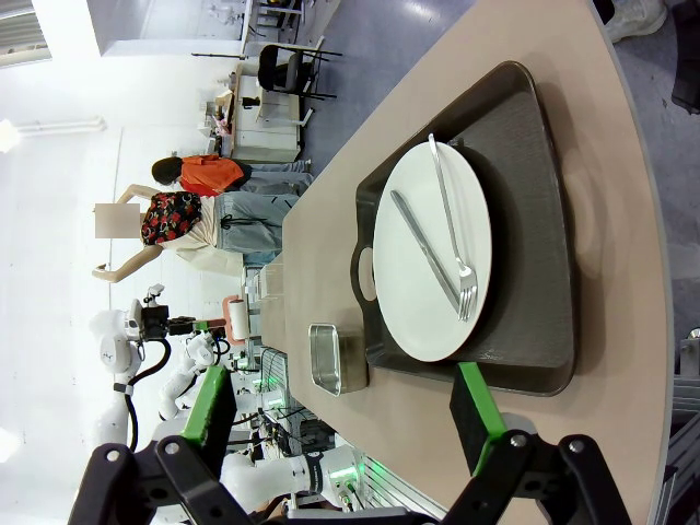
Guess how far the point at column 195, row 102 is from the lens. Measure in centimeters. Roughly 446.5 cm
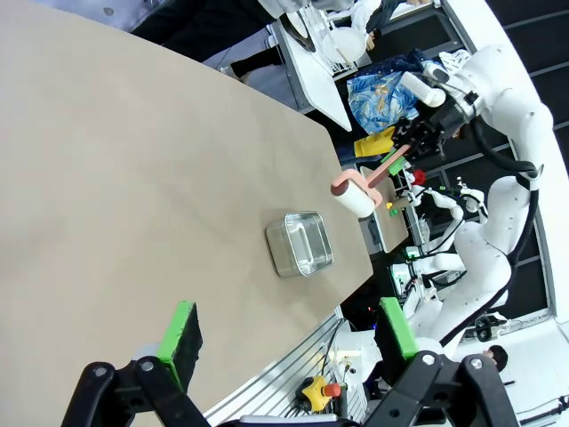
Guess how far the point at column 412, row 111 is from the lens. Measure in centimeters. Roughly 172.9 cm
